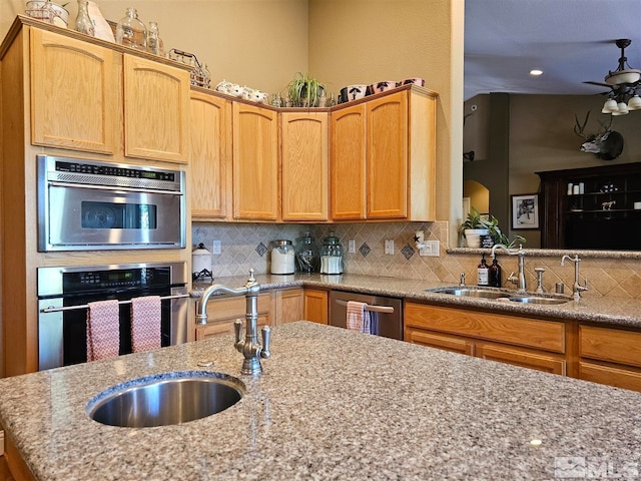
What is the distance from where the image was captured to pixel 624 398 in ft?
3.32

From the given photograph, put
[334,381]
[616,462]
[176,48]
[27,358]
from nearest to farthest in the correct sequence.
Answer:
[616,462], [334,381], [27,358], [176,48]

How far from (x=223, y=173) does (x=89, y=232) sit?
1104mm

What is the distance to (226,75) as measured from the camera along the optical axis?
381 centimetres

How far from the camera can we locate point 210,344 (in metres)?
1.49

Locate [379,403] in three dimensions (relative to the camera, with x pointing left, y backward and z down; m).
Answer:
(-0.13, -0.97, 0.35)

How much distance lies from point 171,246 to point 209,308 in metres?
0.47

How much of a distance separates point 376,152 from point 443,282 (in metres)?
1.06

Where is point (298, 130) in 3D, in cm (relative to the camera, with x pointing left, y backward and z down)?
(17, -362, -89)

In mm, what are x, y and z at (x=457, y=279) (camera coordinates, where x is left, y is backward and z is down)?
(-959, -3139, 270)

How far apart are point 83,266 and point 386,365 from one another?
6.05 ft

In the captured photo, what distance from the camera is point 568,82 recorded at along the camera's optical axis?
20.3 feet

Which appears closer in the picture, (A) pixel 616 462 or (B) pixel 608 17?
(A) pixel 616 462

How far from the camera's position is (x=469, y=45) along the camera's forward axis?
4715mm

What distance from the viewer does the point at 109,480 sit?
0.68 m

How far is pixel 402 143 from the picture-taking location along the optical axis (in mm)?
3115

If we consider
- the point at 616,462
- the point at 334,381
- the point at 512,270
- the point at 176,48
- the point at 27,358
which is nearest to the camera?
the point at 616,462

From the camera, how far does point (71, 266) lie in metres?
2.34

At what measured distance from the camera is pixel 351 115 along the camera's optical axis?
3461 millimetres

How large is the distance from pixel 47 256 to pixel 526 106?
7.53m

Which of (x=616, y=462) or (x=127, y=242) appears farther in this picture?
(x=127, y=242)

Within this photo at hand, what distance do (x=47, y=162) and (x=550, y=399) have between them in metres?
2.40
